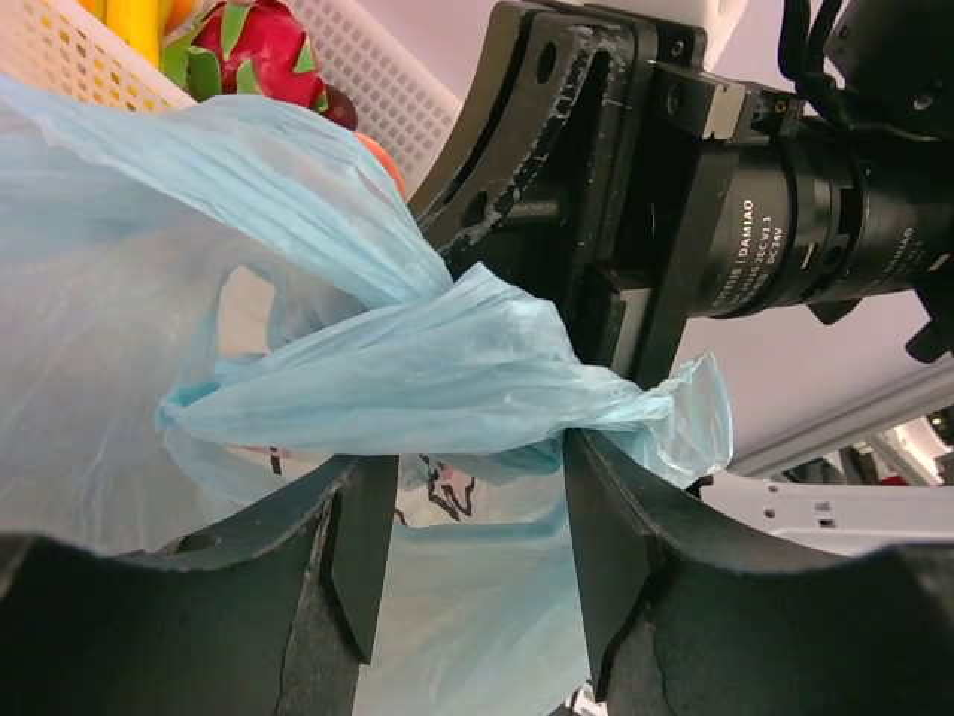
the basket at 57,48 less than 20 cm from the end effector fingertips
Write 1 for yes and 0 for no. 0
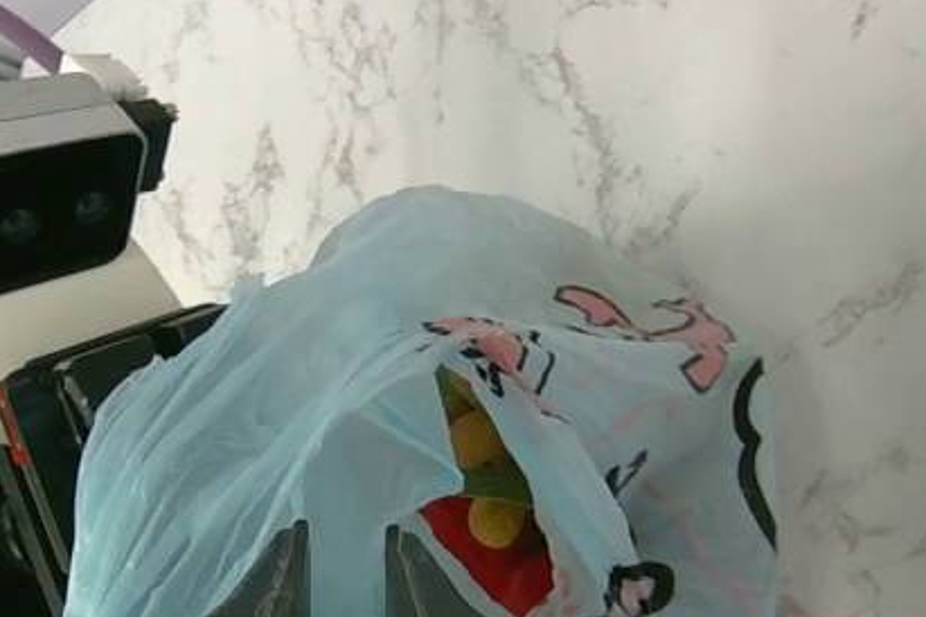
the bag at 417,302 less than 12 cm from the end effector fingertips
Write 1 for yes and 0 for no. 1
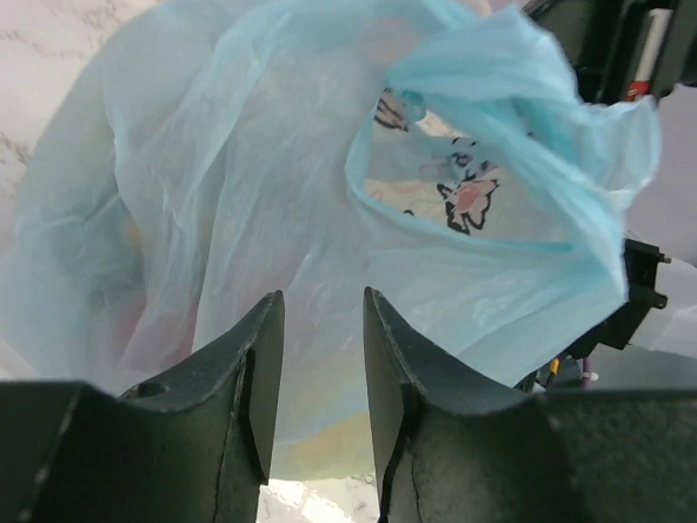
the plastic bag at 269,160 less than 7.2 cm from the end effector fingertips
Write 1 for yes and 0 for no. 0
